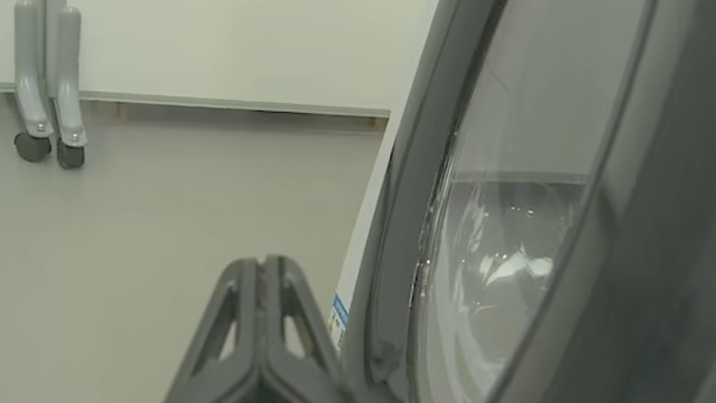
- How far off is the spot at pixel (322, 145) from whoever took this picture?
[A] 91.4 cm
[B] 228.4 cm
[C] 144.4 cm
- [C] 144.4 cm
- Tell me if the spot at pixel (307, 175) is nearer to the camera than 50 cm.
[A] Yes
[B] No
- [B] No
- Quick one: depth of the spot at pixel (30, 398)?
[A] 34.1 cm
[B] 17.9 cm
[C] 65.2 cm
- [C] 65.2 cm
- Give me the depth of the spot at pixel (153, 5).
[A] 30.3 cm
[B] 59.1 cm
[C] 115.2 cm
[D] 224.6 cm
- [C] 115.2 cm
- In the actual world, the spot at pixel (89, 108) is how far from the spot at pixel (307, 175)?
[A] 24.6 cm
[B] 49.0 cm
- [B] 49.0 cm
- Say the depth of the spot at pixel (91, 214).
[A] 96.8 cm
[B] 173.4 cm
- [A] 96.8 cm
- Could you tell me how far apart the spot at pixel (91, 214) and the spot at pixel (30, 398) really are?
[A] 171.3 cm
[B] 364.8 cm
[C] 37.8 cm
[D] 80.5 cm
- [C] 37.8 cm
